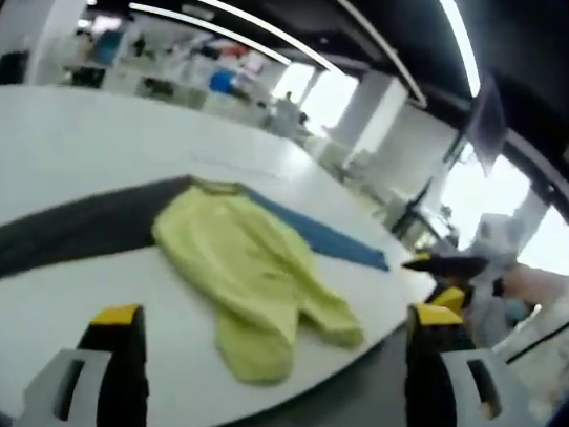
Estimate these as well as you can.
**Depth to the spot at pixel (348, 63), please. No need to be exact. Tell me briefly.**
It's about 164 inches away.

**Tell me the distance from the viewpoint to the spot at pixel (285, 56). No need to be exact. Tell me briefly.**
Depth: 194 inches.

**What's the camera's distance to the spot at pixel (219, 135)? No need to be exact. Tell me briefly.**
Estimated at 32 inches.

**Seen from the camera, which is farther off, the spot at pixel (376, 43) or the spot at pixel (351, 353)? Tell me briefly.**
The spot at pixel (376, 43), by depth.

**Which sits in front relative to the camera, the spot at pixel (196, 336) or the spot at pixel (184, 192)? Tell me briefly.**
The closer one is the spot at pixel (196, 336).

